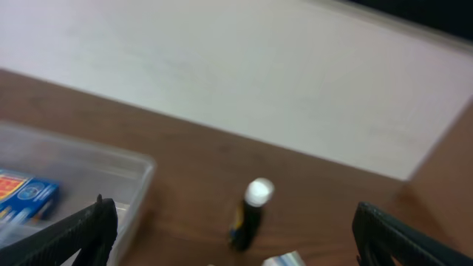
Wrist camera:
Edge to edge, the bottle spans 3.6 cm.
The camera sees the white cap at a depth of 32.1 cm.
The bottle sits 33.9 cm from the camera.
